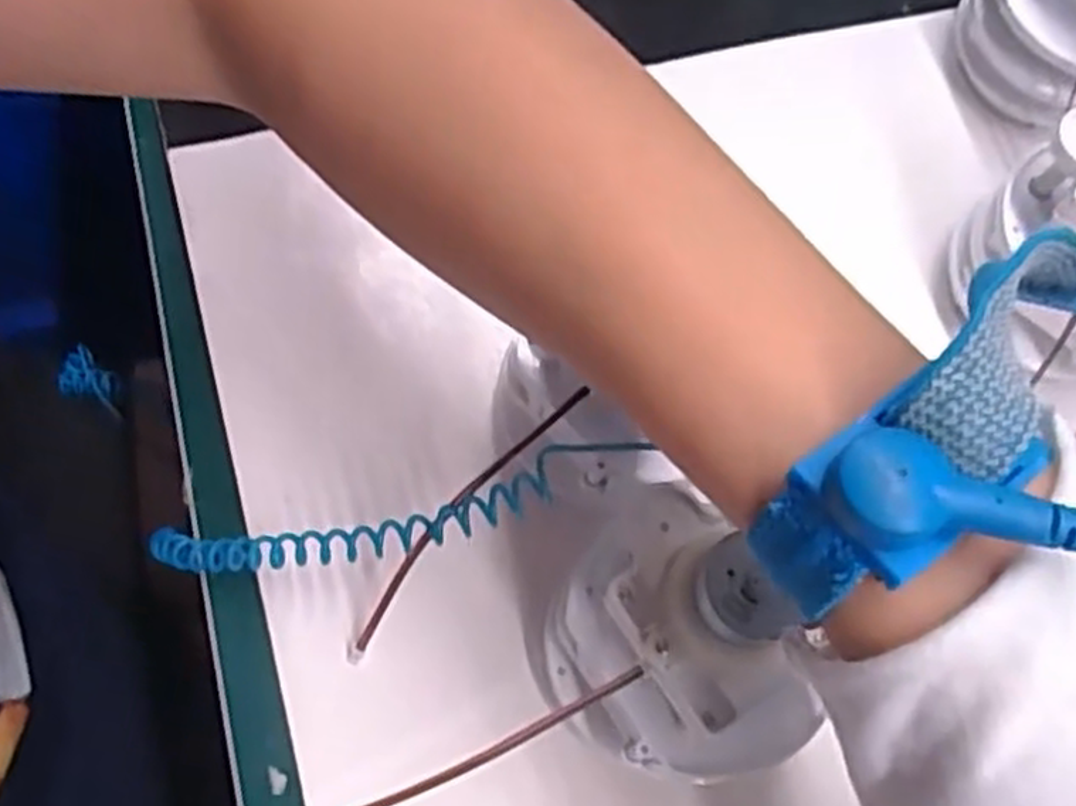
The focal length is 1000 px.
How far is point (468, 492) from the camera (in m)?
0.263
